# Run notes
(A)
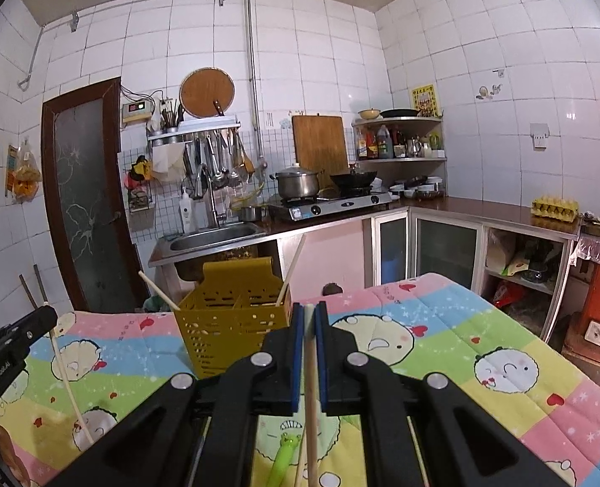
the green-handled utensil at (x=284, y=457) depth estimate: 20.5 cm
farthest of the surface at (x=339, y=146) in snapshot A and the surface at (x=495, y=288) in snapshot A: the surface at (x=339, y=146) in snapshot A
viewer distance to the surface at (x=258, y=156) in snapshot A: 165.2 cm
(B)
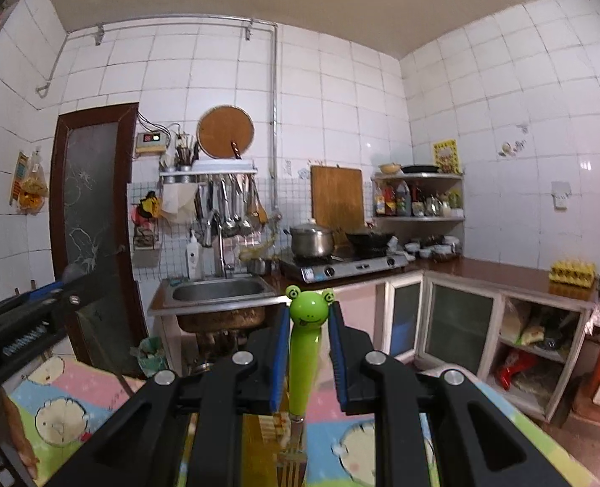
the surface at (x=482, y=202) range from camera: 157.3 cm
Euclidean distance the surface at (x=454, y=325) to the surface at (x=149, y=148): 210.8 cm
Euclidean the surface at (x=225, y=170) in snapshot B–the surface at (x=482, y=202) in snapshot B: 181.5 cm
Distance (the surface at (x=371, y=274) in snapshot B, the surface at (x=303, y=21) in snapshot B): 201.8 cm
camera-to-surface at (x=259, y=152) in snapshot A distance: 164.7 cm
